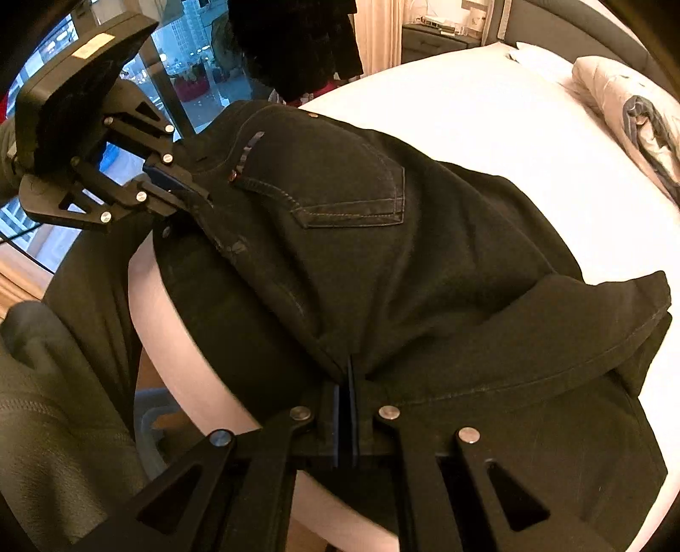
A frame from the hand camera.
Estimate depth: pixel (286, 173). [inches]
The depth is 7.0 inches.
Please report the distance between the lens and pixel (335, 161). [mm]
It's roughly 181 millimeters from the lens.
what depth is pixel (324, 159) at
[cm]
Pixel (324, 159) sits about 18.0 centimeters away.
